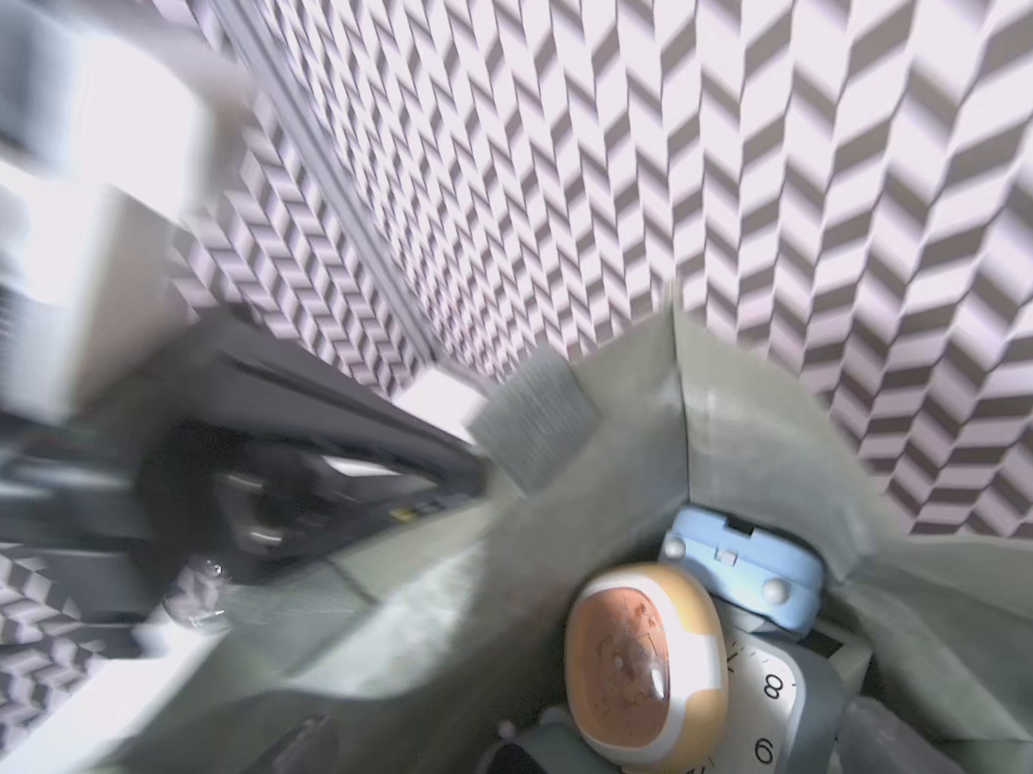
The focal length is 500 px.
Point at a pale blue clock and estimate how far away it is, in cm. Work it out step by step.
Pixel: (741, 565)
Opposite edges: (727, 602), (766, 529)
Apparent size = sqrt((766 - 727)**2 + (602 - 529)**2) = 83 px
Real size ~ 3.1 cm
Distance from the camera = focal length * real size / apparent size = 500 * 3.1 / 83 = 18.7 cm
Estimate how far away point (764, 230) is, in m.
0.278
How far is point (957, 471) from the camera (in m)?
0.285
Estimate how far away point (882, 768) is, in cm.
8.0
